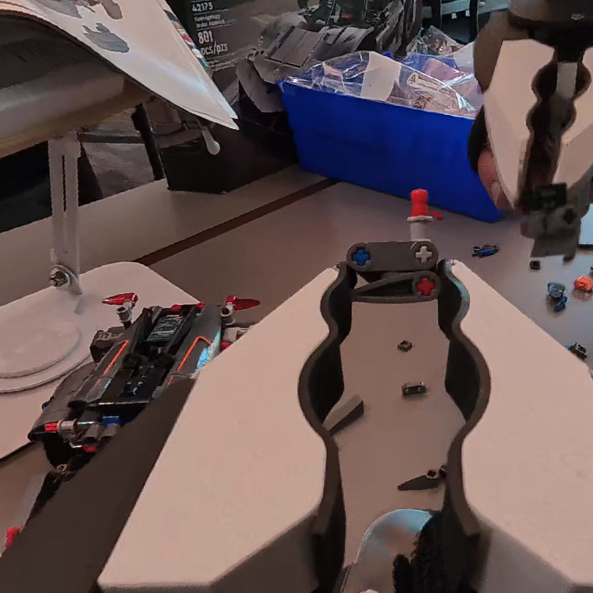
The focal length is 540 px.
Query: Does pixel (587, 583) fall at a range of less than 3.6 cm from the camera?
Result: nope
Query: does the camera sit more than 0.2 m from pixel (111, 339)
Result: yep
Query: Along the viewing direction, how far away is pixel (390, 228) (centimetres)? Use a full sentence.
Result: From the viewpoint of this photo, pixel (390, 228) is 54.1 cm away.
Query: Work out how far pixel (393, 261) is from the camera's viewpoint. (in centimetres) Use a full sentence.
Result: The camera sees pixel (393, 261) at a depth of 13.6 cm.
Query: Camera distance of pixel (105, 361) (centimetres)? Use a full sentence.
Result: Relative to the camera, pixel (105, 361) sits at a depth of 32.1 cm.
